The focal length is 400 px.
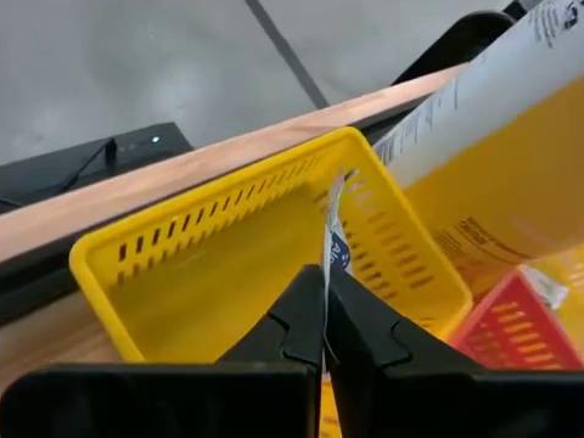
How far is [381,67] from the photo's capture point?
1898mm

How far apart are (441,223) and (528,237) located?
41mm

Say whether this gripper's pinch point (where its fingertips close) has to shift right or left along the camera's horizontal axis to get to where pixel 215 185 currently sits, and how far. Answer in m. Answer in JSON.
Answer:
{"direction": "left", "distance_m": 0.041}

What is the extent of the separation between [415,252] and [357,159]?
6.0 cm

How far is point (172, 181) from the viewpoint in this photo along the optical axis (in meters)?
0.211

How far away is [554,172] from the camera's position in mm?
162

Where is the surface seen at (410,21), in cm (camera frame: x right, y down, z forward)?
(67.4, -112.5, 224.7)

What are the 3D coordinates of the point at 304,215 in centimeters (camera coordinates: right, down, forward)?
(0.8, -0.2, 24.1)

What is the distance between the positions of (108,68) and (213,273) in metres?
1.216

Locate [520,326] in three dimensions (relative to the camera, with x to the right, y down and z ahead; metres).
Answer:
(0.140, 0.066, 0.242)

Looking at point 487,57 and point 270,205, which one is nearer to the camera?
point 487,57

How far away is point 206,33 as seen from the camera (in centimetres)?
145.5

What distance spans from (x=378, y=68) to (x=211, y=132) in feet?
3.324

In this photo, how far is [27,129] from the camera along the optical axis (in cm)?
99.7

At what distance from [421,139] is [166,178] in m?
0.137

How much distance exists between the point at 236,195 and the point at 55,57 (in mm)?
1239

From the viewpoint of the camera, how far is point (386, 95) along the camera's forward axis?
34.8 cm

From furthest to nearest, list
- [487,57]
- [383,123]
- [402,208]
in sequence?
[383,123] → [402,208] → [487,57]

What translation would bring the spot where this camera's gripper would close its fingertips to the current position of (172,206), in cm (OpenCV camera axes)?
(-5.5, -2.5, 4.4)

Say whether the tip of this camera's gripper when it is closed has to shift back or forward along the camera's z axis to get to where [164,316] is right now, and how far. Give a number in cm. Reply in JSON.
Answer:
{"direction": "forward", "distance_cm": 7.7}

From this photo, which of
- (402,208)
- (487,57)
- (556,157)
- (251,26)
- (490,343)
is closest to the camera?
(556,157)

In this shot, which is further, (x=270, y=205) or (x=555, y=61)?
(x=270, y=205)

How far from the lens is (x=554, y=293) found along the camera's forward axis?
322 mm

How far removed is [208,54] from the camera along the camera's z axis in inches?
55.58

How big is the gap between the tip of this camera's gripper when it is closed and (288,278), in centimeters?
11.5

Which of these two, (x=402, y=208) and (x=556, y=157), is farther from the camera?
(x=402, y=208)

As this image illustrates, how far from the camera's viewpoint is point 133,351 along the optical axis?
0.129 metres
